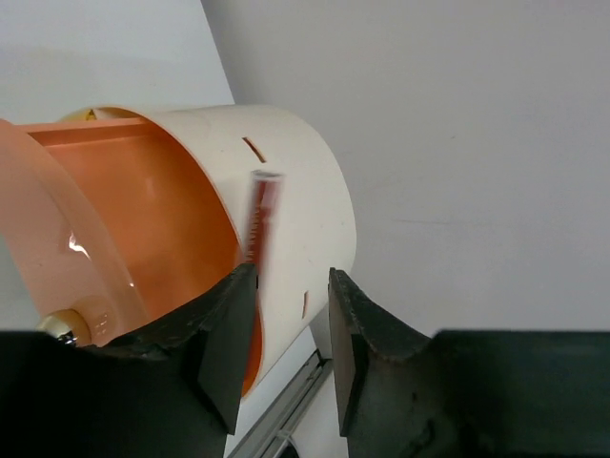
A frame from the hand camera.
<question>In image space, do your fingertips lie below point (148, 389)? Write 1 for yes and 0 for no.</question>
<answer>0.</answer>
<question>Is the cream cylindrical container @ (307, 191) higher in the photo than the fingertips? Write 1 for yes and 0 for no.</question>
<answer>1.</answer>
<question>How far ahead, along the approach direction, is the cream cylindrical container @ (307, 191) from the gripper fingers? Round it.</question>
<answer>Approximately 12 cm.</answer>
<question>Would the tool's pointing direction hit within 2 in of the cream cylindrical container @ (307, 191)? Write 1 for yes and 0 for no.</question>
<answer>0</answer>
